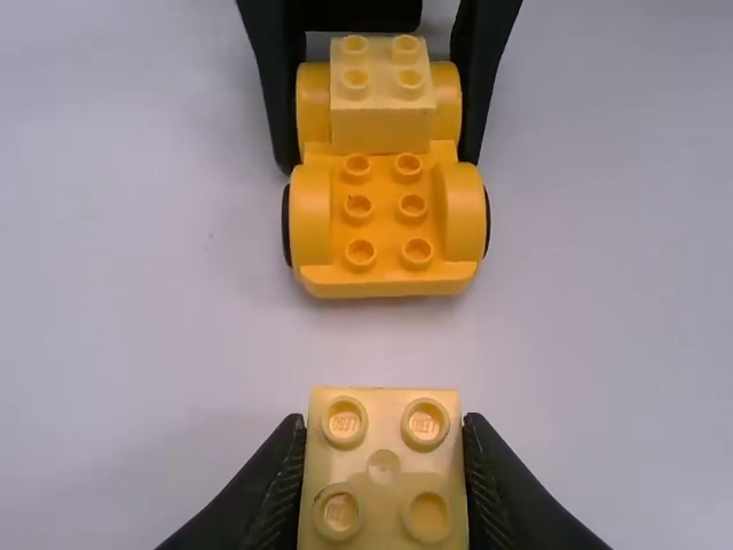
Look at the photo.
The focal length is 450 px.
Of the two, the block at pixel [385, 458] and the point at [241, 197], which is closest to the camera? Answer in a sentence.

The block at pixel [385, 458] is nearer the lens.

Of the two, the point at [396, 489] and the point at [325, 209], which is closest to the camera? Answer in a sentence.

The point at [396, 489] is nearer the lens.

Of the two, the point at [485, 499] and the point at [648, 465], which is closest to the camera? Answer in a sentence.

The point at [485, 499] is nearer the lens.

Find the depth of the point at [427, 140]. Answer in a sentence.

I'd say 5.6 inches.

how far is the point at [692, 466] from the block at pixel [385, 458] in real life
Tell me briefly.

Approximately 3.8 inches.

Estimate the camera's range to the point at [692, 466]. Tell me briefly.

4.9 inches from the camera.

